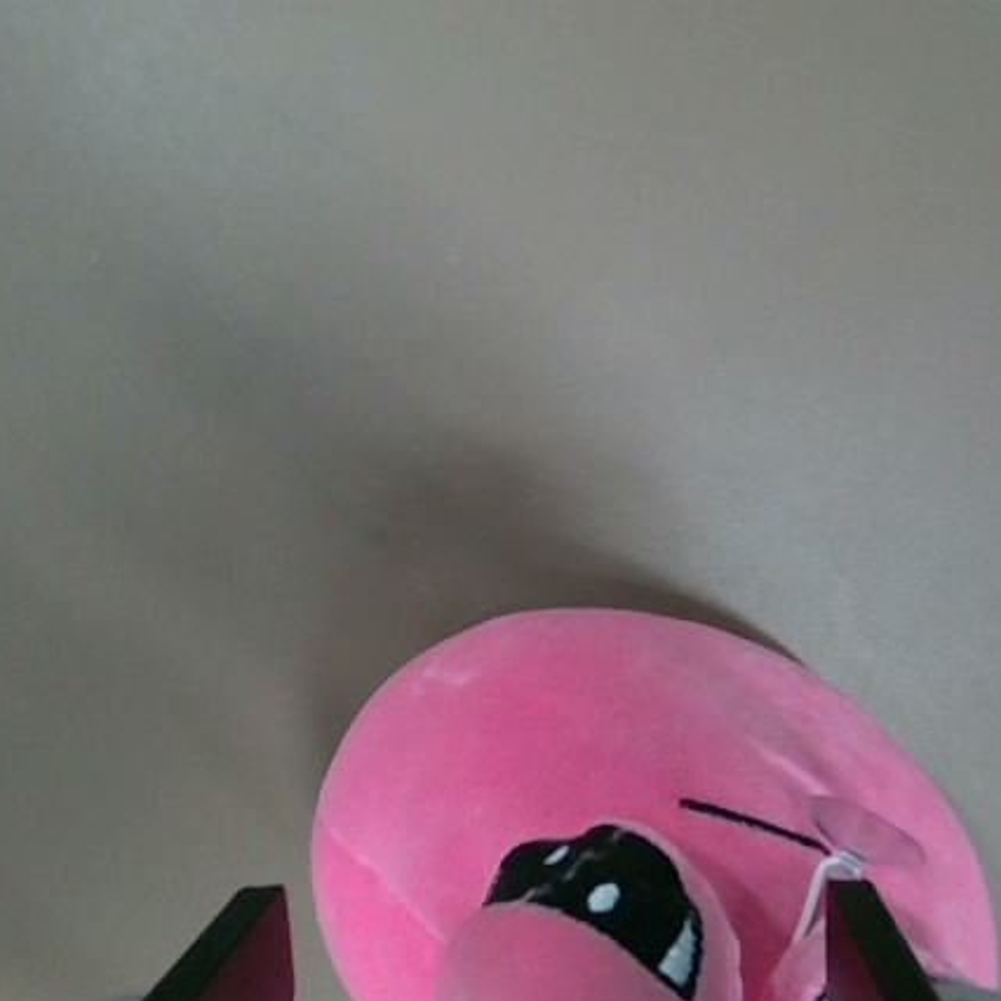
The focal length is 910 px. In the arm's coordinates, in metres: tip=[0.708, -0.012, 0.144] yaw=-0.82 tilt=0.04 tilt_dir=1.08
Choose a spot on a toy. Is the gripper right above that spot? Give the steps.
Toy: pixel (590, 811)
Where the gripper would land: (559, 895)
Gap right in the image ≈ 0.004 m
Gap up in the image ≈ 0.000 m
Image right, in the arm's axes = (cos(yaw), sin(yaw)) = (cos(-0.82), sin(-0.82)) = (0.682, -0.731)
Image up, in the arm's axes = (-sin(yaw), cos(yaw)) = (0.731, 0.682)
Move = gap right × image right + gap up × image up = 0.004 × (0.682, -0.731) + 0.000 × (0.731, 0.682) = (0.003, -0.003) m
New position = tip + move = (0.708, -0.012) + (0.003, -0.003) = (0.711, -0.015) m
Distance to move = √(0.003² + (-0.003)²) = 0.004 m
Lined up (within 0.02 m)? 0.004 < 0.02, so yes
